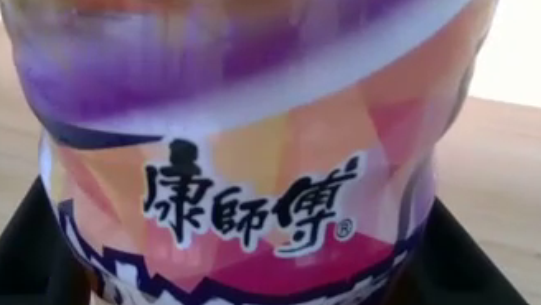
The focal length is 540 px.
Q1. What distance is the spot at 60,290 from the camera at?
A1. 7.8 centimeters

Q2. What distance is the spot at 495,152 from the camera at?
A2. 36.0 centimeters

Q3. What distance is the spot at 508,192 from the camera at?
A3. 33.1 centimeters

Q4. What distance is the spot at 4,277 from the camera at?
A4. 7.9 centimeters

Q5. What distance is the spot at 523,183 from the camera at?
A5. 33.9 centimeters

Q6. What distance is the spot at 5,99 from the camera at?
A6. 36.3 centimeters

